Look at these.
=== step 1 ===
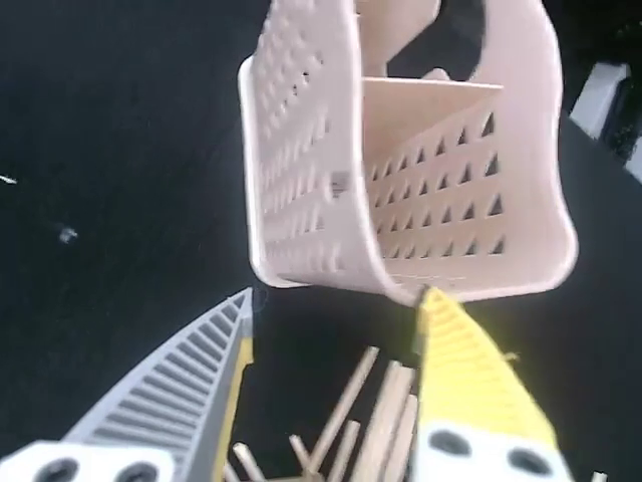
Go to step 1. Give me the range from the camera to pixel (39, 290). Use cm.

23.6 cm

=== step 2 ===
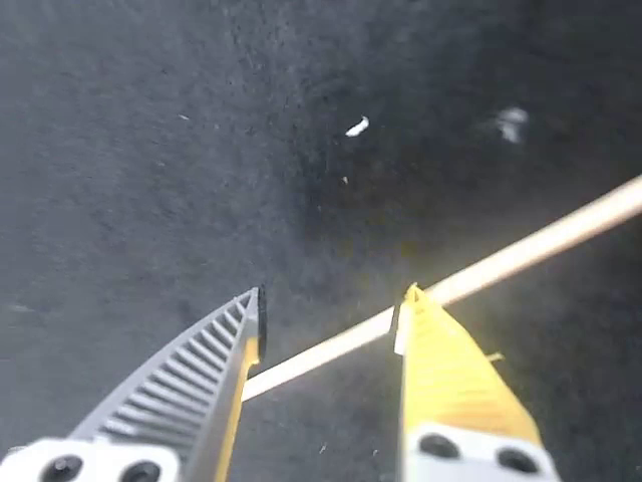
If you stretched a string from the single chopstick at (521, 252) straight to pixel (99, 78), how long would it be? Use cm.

14.5 cm

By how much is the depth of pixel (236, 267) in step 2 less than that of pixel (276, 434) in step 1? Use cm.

10.7 cm

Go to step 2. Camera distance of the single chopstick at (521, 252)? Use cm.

13.6 cm

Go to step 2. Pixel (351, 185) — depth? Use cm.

14.2 cm

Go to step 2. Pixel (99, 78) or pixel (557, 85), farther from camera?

Pixel (99, 78)

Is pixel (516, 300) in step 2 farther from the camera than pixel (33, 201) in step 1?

No

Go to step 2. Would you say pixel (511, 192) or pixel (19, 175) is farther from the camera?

Pixel (19, 175)

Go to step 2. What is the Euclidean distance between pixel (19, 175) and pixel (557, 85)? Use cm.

18.1 cm

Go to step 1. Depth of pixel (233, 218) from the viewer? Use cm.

26.5 cm

